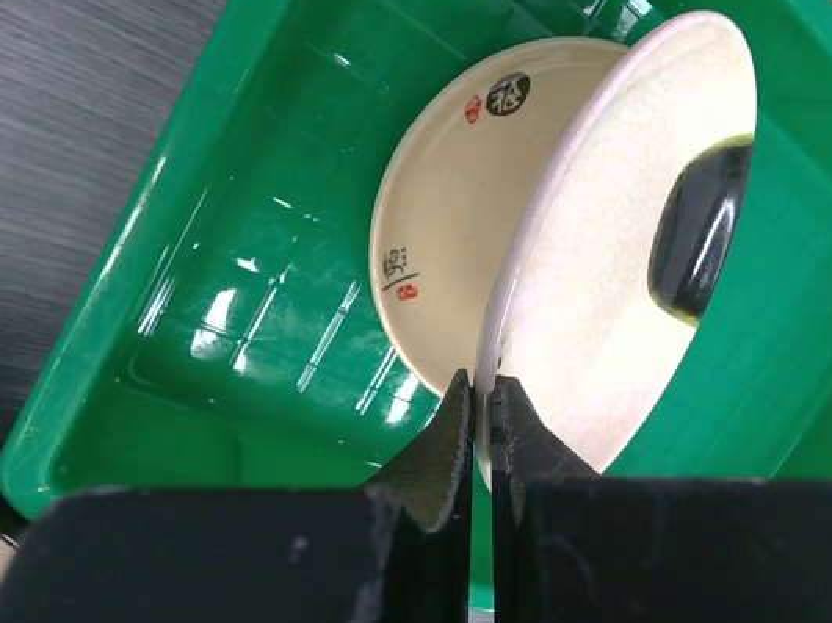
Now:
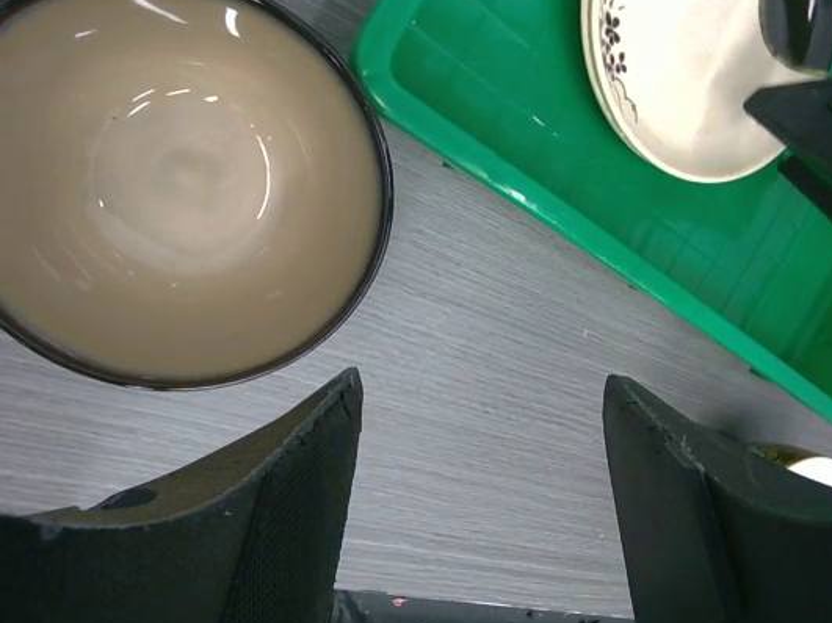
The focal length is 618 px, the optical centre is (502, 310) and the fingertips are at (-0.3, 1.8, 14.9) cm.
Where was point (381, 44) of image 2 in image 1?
[35, 458]
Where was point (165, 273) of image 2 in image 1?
out of view
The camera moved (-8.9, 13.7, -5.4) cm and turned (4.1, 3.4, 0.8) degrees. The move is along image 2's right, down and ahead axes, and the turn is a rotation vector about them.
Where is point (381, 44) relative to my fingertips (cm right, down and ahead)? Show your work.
Match in image 1: (35, 458)
Lens distortion: small
Without the rotation = (35, 458) rotated by (-4.1, -3.4, -0.8) degrees = (-34, 522)
Parallax in y = 522 - 44 = 478 px
Pixels from centre = 522 - 310 = 212 px
Depth = (focal length * move down - pixels from centre * move ahead) / parallax = (618 * 13.7 - 212 * (-5.4)) / 478 = (8466.6 - (-1144.8)) / 478 = 9611.4 / 478 = 20.1 cm
Right of the camera = (x - centre x) * depth / focal length = (381 - 502) * 20.1 / 618 = -3.9 cm
Down from the camera = (y - centre y) * depth / focal length = (44 - 310) * 20.1 / 618 = -8.7 cm
Offset = (right, down, depth) - fingertips = (-3.9, -8.7, 20.1) - (-0.3, 1.8, 14.9) = (-3.6, -10.5, 5.2) cm
Between the fingers? no
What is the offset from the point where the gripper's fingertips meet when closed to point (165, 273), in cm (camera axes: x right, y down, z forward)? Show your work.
Match in image 1: out of view, so can't triangulate
Depth ≈ 22.2 cm
Right of the camera ≈ -12.3 cm
Down from the camera ≈ -1.3 cm
Offset = (right, down, depth) - fingertips = (-12.3, -1.3, 22.2) - (-0.3, 1.8, 14.9) = (-12.0, -3.1, 7.3) cm
Between the fingers? no
